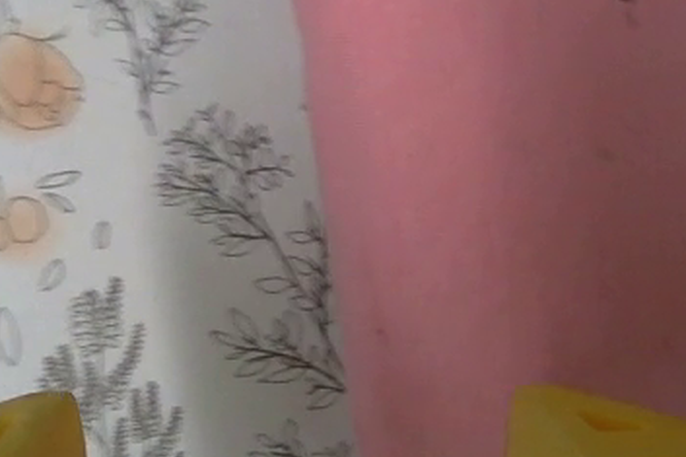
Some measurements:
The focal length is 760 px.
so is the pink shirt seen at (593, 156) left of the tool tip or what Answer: No
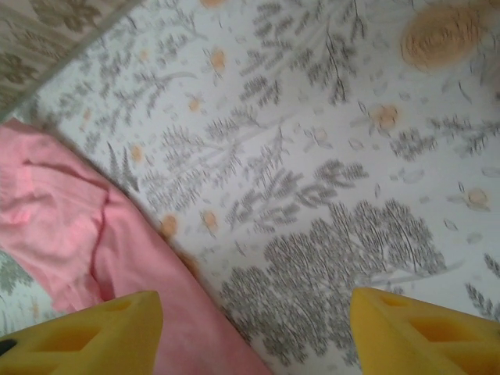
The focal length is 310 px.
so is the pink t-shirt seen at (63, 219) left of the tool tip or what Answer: Yes
